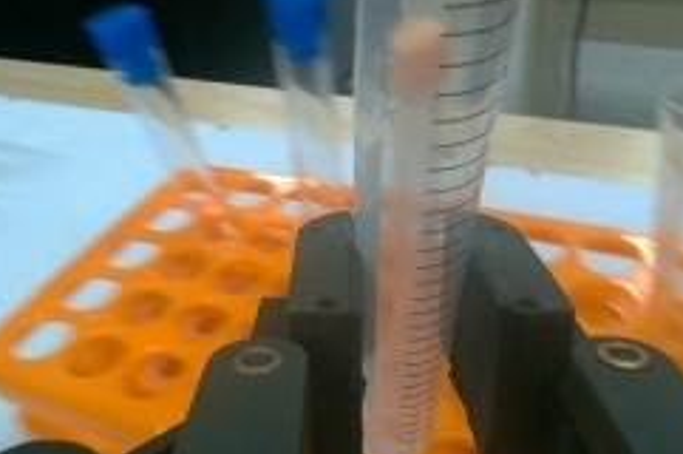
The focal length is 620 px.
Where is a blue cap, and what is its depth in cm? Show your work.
Location: (123, 35)
Opposite edges: (103, 58), (157, 31)
Apparent size = sqrt((157 - 103)^2 + (58 - 31)^2) = 60 px
Real size ≈ 1.8 cm
Distance from the camera = focal length * real size / apparent size = 620 * 1.8 / 60 = 18.6 cm
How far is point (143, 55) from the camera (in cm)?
18.3
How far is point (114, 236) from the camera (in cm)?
23.0
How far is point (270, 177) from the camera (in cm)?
25.2
